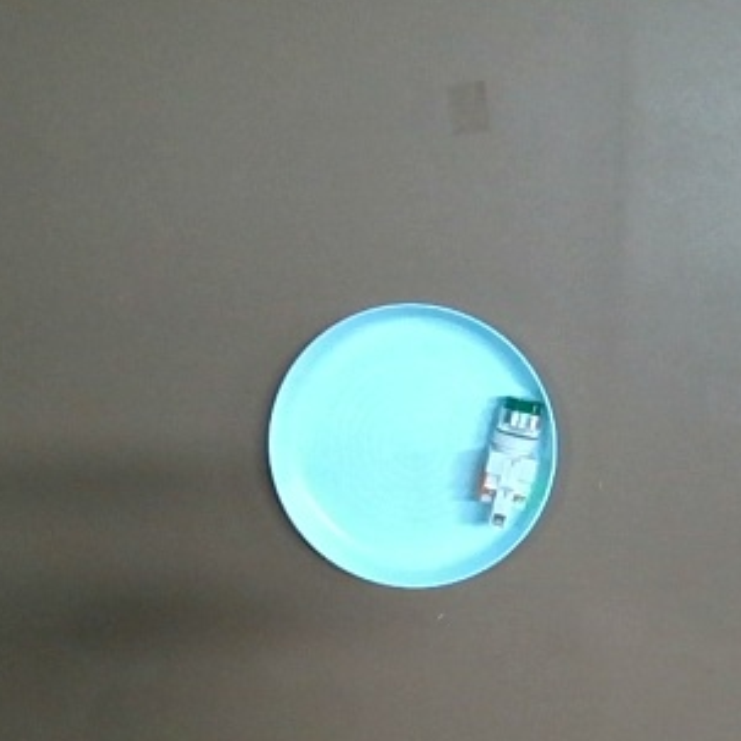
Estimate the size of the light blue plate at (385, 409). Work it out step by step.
Physical span ≈ 18.6 cm
Edges: (270, 445), (556, 445)
Span in the image = 556 − 270 = 286 px
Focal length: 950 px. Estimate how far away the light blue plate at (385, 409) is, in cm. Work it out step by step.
Distance from the camera = focal length × physical span ÷ span in the image = 950 × 18.6 ÷ 286 = 61.8 cm
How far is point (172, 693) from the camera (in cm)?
66.4
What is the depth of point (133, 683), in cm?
66.4
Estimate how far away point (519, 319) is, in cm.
60.8
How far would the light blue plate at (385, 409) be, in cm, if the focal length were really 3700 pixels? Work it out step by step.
Distance from the camera = focal length × physical span ÷ span in the image = 3700 × 18.6 ÷ 286 = 240.6 cm
